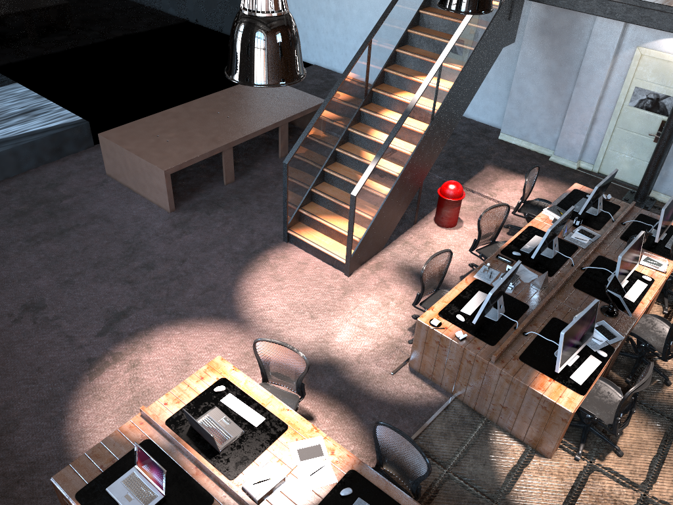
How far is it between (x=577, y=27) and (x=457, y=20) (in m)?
2.75

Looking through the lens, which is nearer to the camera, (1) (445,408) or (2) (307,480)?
(2) (307,480)

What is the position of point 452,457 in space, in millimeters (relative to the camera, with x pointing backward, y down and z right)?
(-5729, 2019, 1140)

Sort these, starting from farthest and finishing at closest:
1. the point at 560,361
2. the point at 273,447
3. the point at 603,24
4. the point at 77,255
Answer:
the point at 603,24 > the point at 77,255 > the point at 560,361 > the point at 273,447

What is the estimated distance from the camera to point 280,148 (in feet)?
33.5

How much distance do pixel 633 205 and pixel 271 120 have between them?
5.76 meters

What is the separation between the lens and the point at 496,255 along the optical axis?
7.16 meters

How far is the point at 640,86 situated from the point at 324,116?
5.42 metres

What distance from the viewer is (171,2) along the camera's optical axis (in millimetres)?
13113

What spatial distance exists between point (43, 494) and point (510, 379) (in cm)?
442

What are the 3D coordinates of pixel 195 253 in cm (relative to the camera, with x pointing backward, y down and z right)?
(-806, 1, -195)

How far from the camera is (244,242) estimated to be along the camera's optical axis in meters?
8.32

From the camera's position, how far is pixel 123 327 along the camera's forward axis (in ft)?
22.5

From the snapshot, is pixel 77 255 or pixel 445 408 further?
pixel 77 255

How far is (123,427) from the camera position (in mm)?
4941

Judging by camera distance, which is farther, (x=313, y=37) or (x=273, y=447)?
(x=313, y=37)

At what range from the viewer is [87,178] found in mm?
9459

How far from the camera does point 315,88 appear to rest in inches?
512

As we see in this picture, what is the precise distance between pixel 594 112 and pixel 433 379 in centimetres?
620

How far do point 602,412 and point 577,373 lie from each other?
46 centimetres

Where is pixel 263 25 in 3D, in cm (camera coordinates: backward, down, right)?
(-291, -113, -37)

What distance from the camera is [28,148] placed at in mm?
9417

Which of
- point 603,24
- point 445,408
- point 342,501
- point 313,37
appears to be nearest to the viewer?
point 342,501
